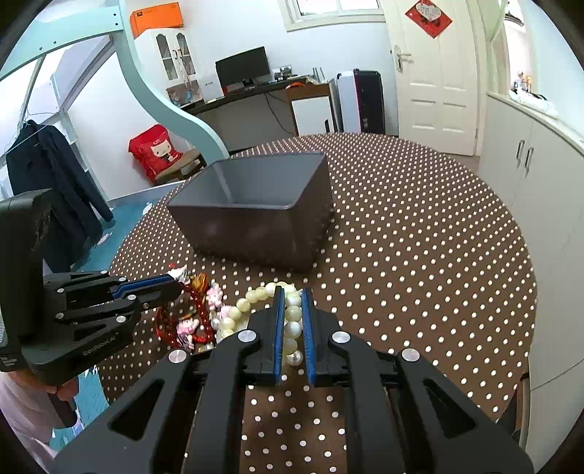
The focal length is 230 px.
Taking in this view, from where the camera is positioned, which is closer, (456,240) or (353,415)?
(353,415)

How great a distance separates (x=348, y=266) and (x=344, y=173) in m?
0.165

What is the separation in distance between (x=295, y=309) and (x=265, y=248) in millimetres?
73

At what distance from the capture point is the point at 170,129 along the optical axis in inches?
29.19

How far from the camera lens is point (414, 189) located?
24.1 centimetres

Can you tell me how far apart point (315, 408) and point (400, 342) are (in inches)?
2.76

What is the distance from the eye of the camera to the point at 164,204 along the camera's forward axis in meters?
0.369

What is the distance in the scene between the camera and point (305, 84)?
1.271 meters

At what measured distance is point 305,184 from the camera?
0.161 meters

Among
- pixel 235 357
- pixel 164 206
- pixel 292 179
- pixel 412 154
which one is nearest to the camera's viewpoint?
pixel 235 357

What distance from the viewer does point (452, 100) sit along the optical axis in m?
1.336

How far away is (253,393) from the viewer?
121 millimetres

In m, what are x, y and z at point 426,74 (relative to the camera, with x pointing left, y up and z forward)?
(-1.144, 1.387, 1.272)

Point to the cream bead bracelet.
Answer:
[252,301]

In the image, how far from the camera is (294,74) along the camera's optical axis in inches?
64.63

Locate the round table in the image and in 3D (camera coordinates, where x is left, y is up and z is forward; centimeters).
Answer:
[420, 233], at (-12.3, 0.4, 19.1)

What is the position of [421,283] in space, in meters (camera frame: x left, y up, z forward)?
(-0.103, -0.037, 0.155)

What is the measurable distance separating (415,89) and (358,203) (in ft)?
6.464

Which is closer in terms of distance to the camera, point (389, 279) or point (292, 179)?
point (389, 279)
